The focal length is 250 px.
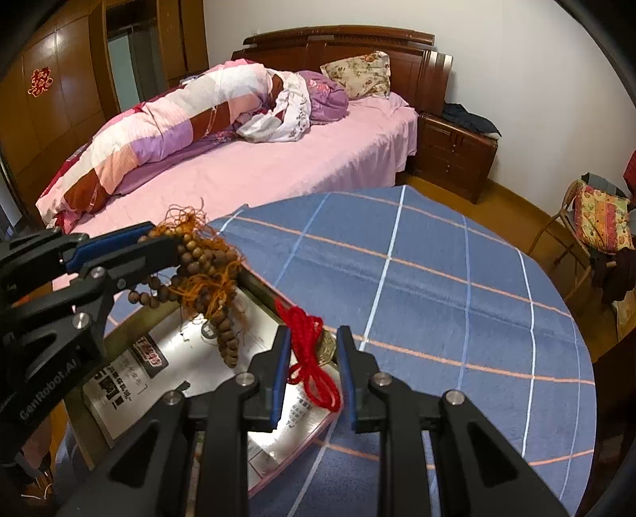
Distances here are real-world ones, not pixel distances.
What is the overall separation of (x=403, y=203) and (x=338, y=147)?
23.81 inches

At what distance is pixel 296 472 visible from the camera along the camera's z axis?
0.414ft

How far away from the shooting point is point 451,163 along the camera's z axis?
1.248 meters

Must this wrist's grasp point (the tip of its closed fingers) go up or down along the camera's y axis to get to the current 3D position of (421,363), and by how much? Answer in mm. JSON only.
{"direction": "down", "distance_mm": 37}

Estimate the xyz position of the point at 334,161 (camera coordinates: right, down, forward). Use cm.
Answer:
(7.5, -35.0, 71.2)

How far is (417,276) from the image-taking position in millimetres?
222

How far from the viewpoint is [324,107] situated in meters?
0.908

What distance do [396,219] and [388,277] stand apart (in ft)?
0.272

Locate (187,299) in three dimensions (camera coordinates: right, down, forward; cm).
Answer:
(-7.2, 1.6, 13.0)

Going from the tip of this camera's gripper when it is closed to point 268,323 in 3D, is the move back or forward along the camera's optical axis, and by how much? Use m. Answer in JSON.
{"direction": "forward", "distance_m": 0.067}

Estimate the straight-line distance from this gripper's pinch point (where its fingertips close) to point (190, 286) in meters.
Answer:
0.076

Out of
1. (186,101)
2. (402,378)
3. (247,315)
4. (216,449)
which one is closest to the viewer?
(216,449)

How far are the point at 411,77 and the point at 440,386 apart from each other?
1.728m

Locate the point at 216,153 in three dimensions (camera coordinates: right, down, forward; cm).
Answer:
(-33.5, -42.6, 75.8)

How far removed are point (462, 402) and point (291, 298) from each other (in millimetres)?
169

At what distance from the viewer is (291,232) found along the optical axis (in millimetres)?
259

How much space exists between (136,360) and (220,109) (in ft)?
2.807

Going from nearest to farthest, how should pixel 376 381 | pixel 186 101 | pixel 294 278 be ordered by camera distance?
pixel 376 381 → pixel 294 278 → pixel 186 101

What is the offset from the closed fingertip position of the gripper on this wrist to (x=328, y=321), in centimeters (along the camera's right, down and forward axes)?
(1.4, 0.5, 7.2)

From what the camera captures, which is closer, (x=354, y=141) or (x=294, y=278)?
(x=294, y=278)

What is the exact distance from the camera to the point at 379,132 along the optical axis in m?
0.915

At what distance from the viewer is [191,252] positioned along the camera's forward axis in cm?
12.5

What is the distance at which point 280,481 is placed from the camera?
121 millimetres

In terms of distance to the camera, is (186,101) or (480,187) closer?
(186,101)

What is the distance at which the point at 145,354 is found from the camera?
16.5cm

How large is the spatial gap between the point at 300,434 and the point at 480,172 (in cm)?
164.2

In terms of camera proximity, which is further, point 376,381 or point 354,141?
point 354,141
